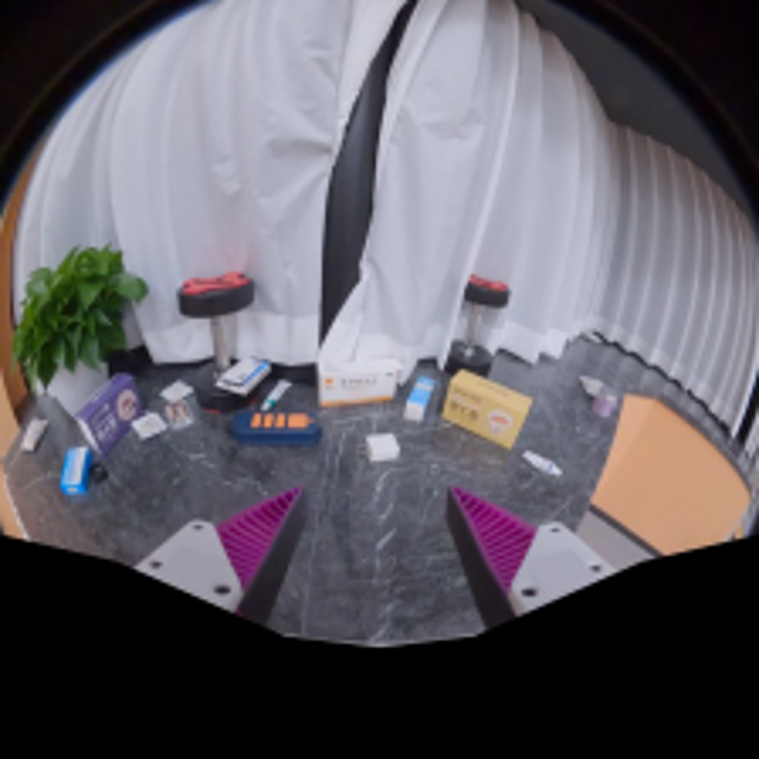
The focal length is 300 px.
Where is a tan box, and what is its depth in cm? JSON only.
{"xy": [493, 411], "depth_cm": 56.3}
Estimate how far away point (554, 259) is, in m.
0.759
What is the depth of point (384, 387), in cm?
66.6
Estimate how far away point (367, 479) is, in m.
0.476
